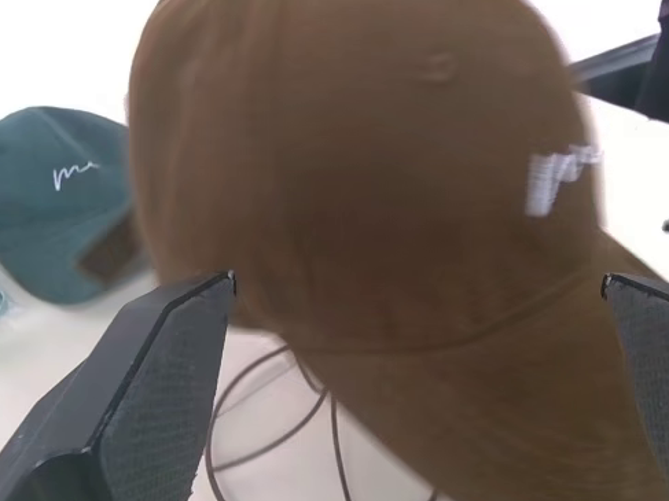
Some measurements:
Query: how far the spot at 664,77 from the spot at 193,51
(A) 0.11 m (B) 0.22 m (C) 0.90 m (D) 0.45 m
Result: (C) 0.90 m
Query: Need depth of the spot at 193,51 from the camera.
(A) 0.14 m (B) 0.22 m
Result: (A) 0.14 m
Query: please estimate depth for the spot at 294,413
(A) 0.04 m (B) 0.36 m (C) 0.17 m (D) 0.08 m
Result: (B) 0.36 m
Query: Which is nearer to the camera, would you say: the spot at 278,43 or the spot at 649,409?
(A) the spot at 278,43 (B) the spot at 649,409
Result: (B) the spot at 649,409
